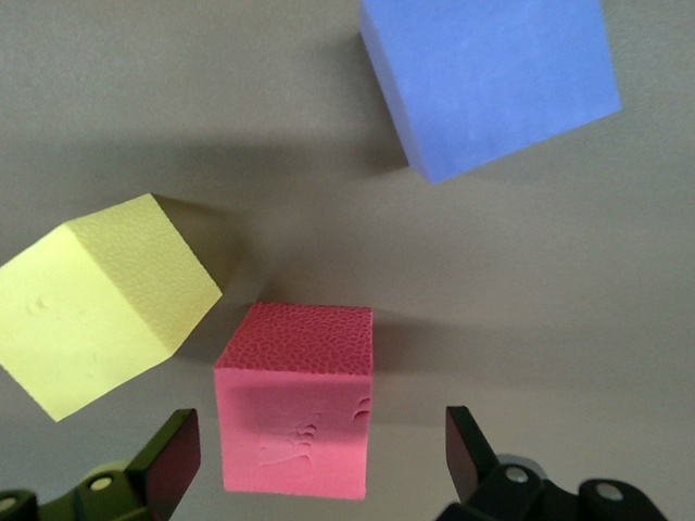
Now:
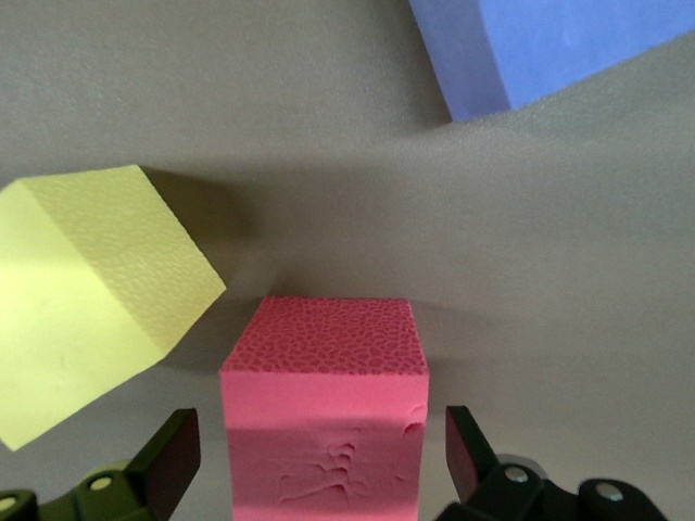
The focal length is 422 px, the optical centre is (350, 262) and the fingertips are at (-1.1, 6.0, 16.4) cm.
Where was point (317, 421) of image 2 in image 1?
[287, 407]
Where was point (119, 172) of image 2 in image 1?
[136, 202]
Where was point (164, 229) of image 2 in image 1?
[172, 248]
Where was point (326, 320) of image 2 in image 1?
[301, 326]
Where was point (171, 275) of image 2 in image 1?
[176, 288]
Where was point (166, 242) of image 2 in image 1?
[173, 260]
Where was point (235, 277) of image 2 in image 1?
[229, 285]
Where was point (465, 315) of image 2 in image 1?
[419, 322]
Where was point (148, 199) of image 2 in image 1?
[159, 223]
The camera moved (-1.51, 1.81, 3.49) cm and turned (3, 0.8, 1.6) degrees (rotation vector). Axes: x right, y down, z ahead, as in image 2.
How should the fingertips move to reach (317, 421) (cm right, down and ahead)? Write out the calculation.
In image 1: (287, 407)
Lens distortion: small
Without the rotation = (287, 407) rotated by (-3, -0.8, -1.6) degrees = (284, 434)
Disparity in x = 284 − 317 = -33 px
Pixels from centre = 284 − 350 = -66 px
Depth = (focal length × move right − pixels from centre × move ahead) ÷ disparity = (422 × (-1.51) − (-66) × 3.49) ÷ (-33) = (-637.22 − (-230.34)) ÷ (-33) = -406.88 ÷ (-33) = 12.3 cm
Right of the camera = (x − centre x) × depth ÷ focal length = (317 − 350) × 12.3 ÷ 422 = -1.0 cm
Down from the camera = (y − centre y) × depth ÷ focal length = (421 − 262) × 12.3 ÷ 422 = 4.6 cm
From the fingertips = (right, down, depth) − fingertips = (-1.0, 4.6, 12.3) − (-1.1, 6.0, 16.4) = (0.1, -1.4, -4.1) cm
Between the fingers? maybe
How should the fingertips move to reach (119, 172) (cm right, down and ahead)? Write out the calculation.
In image 1: (136, 202)
Lens distortion: small
Without the rotation = (136, 202) rotated by (-3, -0.8, -1.6) degrees = (128, 230)
Disparity in y = 230 − 172 = 58 px
Pixels from centre = 230 − 262 = -32 px
Depth = (focal length × move down − pixels from centre × move ahead) ÷ disparity = (422 × 1.81 − (-32) × 3.49) ÷ 58 = (763.82 − (-111.68)) ÷ 58 = 875.5 ÷ 58 = 15.1 cm
Right of the camera = (x − centre x) × depth ÷ focal length = (119 − 350) × 15.1 ÷ 422 = -8.3 cm
Down from the camera = (y − centre y) × depth ÷ focal length = (172 − 262) × 15.1 ÷ 422 = -3.2 cm
From the fingertips = (right, down, depth) − fingertips = (-8.3, -3.2, 15.1) − (-1.1, 6.0, 16.4) = (-7.2, -9.2, -1.3) cm
Between the fingers? no
